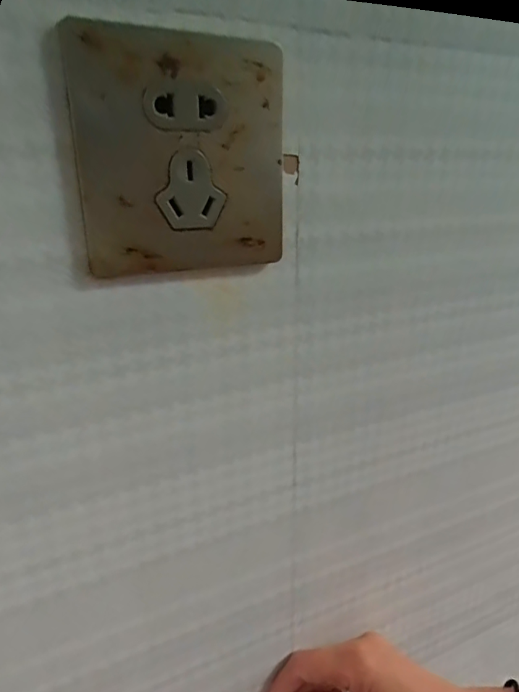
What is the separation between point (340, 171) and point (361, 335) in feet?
0.29

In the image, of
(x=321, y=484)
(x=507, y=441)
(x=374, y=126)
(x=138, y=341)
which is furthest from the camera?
(x=507, y=441)

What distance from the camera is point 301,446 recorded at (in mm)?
279

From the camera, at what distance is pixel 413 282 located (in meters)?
0.28

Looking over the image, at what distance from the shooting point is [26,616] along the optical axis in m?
0.23

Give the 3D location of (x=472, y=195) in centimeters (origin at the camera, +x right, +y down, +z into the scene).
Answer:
(12.5, -8.8, 28.5)

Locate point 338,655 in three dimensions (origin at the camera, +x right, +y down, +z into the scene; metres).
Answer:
(0.050, 0.197, 0.313)

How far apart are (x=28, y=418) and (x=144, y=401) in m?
0.05

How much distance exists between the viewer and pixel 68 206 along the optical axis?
0.19m

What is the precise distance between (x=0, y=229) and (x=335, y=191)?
0.495 feet

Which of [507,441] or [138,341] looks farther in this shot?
[507,441]

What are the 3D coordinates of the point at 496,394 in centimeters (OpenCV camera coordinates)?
(16.5, 3.4, 34.1)

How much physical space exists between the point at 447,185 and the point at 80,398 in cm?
22.2

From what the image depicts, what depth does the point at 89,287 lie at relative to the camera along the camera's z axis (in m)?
0.20

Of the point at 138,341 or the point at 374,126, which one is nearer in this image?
the point at 138,341

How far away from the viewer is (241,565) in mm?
287

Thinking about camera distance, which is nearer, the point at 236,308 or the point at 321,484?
the point at 236,308

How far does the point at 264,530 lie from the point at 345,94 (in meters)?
0.24

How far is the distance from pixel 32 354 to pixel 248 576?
0.605 feet

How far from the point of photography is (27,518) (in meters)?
0.22

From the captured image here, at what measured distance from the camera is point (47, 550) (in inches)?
8.97

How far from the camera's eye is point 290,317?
24.9 centimetres

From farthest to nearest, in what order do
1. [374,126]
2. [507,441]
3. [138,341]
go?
[507,441] > [374,126] > [138,341]
